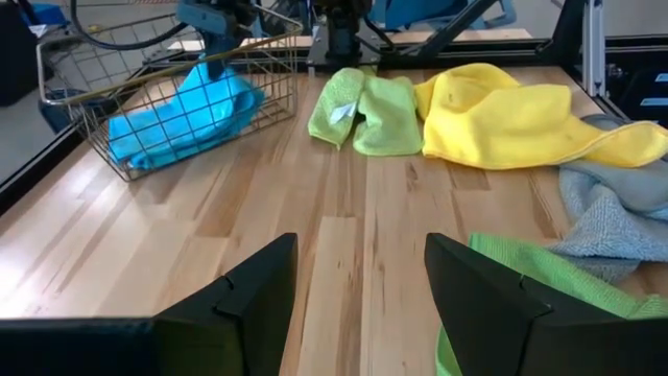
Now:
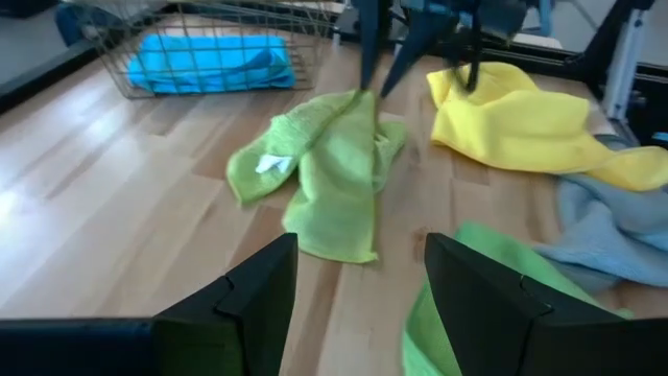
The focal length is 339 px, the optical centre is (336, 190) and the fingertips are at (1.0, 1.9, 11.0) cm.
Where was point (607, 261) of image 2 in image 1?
[624, 246]
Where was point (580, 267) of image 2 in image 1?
[598, 258]
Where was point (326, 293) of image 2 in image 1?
[352, 331]
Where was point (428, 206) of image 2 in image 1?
[434, 222]
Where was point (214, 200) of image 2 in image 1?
[222, 258]
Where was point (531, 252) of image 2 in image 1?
[546, 252]
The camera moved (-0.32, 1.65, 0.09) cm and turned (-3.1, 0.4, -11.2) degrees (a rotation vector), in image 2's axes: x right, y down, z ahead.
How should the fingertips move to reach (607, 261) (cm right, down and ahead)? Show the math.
In image 1: (624, 246)
Lens distortion: small
Corrected for the turn = (624, 246) rotated by (3.1, -0.4, 11.2) degrees = (602, 281)
Parallax in y = 281 - 261 = 20 px
Pixels from centre = 281 - 190 = 91 px
Depth = (focal length · move down - pixels from centre · move ahead) / parallax = (339 · 1.65 - 91 · 0.09) / 20 = (559.35 - 8.19) / 20 = 551.16 / 20 = 27.6 cm
Right of the camera ≈ 22.4 cm
Down from the camera ≈ 5.8 cm
Offset = (right, down, depth) - fingertips = (22.4, 5.8, 27.6) - (1.0, 1.9, 11.0) = (21.4, 3.9, 16.6) cm
Would closing now pinch that exact spot? no
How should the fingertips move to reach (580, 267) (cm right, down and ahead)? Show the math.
In image 1: (598, 258)
Lens distortion: small
Corrected for the turn = (598, 258) rotated by (3.1, -0.4, 11.2) degrees = (575, 287)
Parallax in y = 287 - 267 = 20 px
Pixels from centre = 287 - 190 = 97 px
Depth = (focal length · move down - pixels from centre · move ahead) / parallax = (339 · 1.65 - 97 · 0.09) / 20 = (559.35 - 8.73) / 20 = 550.62 / 20 = 27.5 cm
Right of the camera ≈ 20.1 cm
Down from the camera ≈ 6.3 cm
Offset = (right, down, depth) - fingertips = (20.1, 6.3, 27.5) - (1.0, 1.9, 11.0) = (19.1, 4.4, 16.5) cm
Would closing now pinch that exact spot? no
